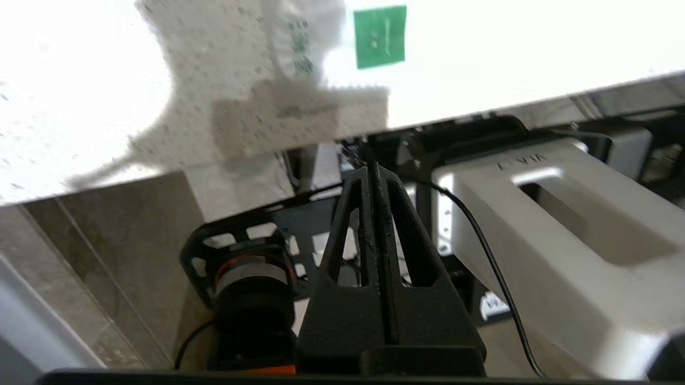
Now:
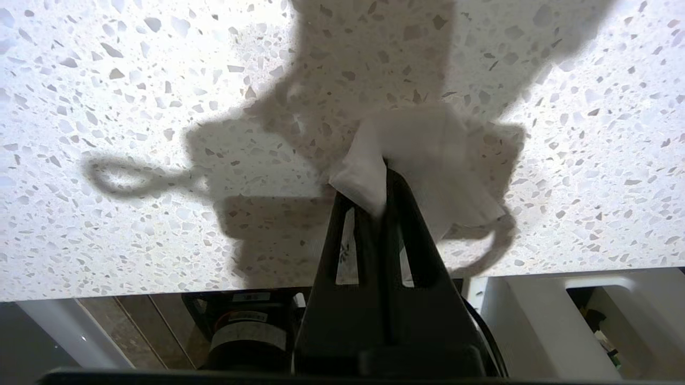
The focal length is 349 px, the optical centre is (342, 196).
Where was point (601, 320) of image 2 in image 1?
hidden
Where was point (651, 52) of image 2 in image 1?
out of view
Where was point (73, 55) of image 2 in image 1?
out of view
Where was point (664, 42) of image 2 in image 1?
out of view
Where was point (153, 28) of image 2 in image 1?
out of view
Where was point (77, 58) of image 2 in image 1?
out of view
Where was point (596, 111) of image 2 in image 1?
out of view
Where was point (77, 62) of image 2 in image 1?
out of view
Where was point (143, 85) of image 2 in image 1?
out of view
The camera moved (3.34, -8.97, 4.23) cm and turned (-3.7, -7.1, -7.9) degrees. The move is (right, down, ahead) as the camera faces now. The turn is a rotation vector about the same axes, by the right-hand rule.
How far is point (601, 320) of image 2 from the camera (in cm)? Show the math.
In image 1: hidden, so can't triangulate
Depth by eye ~ 32.9 cm
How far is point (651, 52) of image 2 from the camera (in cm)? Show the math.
In image 1: out of view, so can't triangulate
Depth by eye ~ 10.5 cm
